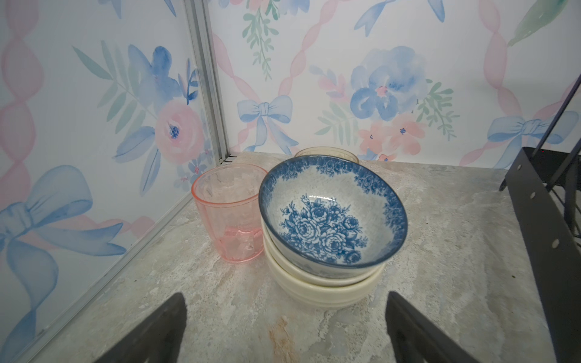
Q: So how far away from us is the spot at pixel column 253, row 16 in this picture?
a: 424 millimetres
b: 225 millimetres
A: a
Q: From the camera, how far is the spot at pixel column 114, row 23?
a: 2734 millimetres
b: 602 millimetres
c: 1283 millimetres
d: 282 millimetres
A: d
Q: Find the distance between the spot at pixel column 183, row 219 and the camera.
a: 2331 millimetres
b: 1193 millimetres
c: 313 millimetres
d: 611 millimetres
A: c
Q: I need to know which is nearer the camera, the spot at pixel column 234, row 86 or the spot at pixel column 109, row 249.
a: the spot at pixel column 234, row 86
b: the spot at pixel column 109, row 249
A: b
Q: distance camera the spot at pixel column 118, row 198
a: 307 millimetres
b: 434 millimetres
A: a
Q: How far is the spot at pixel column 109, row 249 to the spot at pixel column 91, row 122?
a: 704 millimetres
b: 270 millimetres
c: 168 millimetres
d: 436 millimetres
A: c
